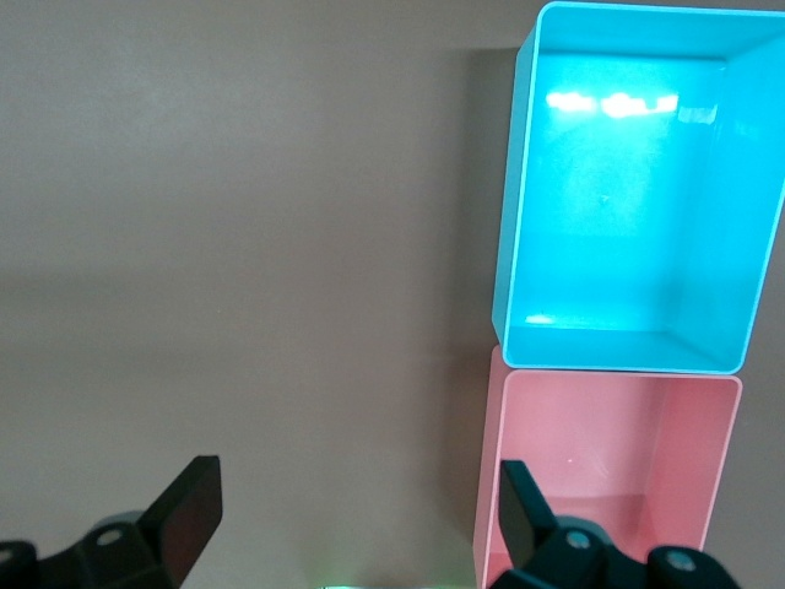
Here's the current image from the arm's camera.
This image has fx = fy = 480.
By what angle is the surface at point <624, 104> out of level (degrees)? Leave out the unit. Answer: 1
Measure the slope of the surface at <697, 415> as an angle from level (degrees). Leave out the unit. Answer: 85
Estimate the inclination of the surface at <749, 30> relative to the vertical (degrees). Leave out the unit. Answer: 4
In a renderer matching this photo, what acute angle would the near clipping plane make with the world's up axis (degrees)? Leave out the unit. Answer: 76
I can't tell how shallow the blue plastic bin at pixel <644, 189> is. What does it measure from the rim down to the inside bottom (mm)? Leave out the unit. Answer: 96
